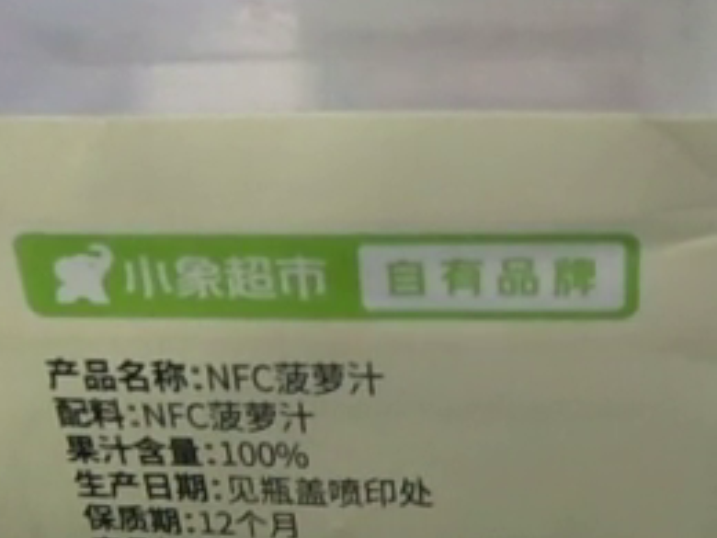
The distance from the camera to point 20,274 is 0.062 m.
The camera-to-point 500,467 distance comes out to 0.062 m.
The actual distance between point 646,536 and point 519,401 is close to 0.012 m.
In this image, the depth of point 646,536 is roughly 0.063 m.
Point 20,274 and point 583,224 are 0.031 m apart.
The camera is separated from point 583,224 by 0.057 m.
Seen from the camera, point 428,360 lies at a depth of 0.059 m.
